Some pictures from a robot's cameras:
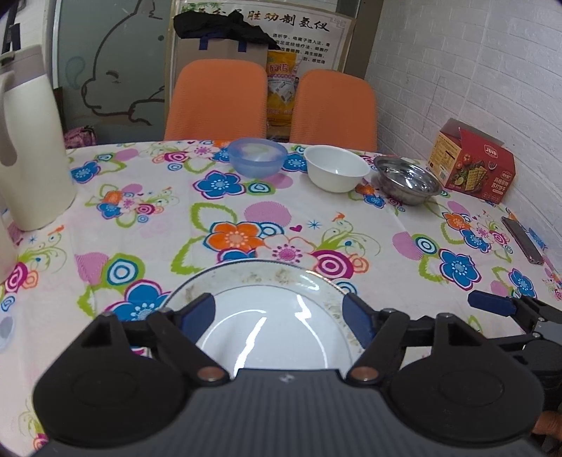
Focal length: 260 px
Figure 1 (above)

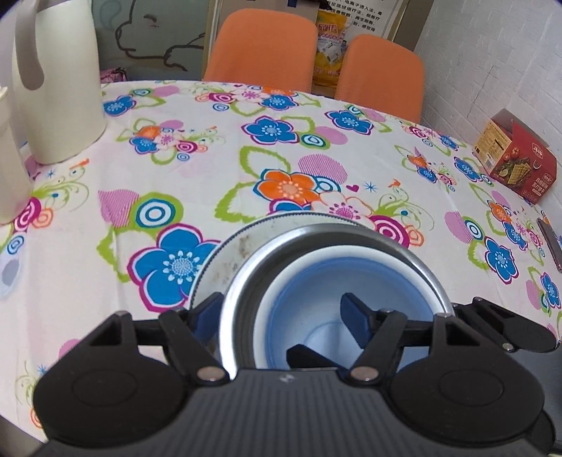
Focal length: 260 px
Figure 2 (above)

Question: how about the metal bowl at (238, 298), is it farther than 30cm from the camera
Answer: nope

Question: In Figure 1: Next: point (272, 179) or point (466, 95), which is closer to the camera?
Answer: point (272, 179)

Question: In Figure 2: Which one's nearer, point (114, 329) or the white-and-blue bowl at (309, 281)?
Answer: point (114, 329)

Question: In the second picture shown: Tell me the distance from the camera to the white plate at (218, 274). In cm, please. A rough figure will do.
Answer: 16

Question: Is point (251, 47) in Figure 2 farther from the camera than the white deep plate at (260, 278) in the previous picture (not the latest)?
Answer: yep

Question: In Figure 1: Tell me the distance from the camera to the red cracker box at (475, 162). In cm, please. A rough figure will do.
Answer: 50

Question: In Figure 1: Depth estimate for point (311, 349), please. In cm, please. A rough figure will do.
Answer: 20

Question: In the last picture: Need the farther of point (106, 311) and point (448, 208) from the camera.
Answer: point (448, 208)

